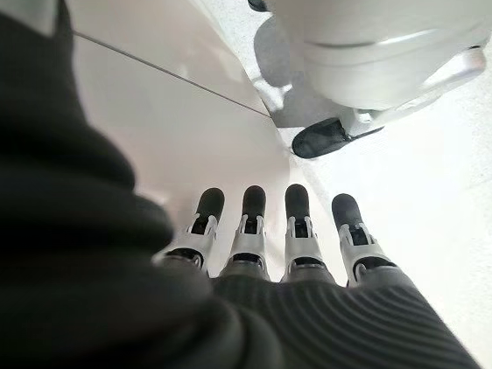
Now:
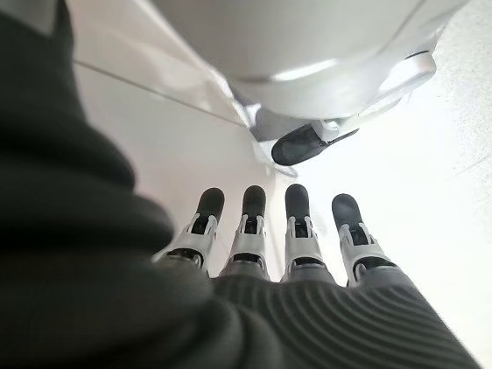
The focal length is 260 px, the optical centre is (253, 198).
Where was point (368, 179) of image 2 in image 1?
[389, 179]
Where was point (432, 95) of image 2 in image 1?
[468, 96]
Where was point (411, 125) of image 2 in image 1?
[441, 126]
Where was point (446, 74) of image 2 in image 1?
[485, 75]
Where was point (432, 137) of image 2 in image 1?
[462, 140]
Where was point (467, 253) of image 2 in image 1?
[483, 263]
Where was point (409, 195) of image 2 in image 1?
[430, 198]
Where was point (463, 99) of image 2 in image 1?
out of view
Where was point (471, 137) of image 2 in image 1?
out of view
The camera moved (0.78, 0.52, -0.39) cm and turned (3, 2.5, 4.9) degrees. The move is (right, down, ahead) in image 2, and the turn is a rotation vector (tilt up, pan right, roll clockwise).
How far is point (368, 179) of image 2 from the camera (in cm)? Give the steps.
Match in image 1: (389, 179)
Lens distortion: small
Corrected for the turn = (389, 179) rotated by (-3, -2.5, -4.9) degrees = (373, 182)
Parallax in x = 373 - 368 = 5 px, too small to triangulate
Depth ≈ 51.4 cm
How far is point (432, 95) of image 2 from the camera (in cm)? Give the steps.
Match in image 1: (468, 96)
Lens distortion: small
Corrected for the turn = (468, 96) rotated by (-3, -2.5, -4.9) degrees = (437, 98)
Parallax in x = 437 - 432 = 5 px, too small to triangulate
Depth ≈ 48.0 cm
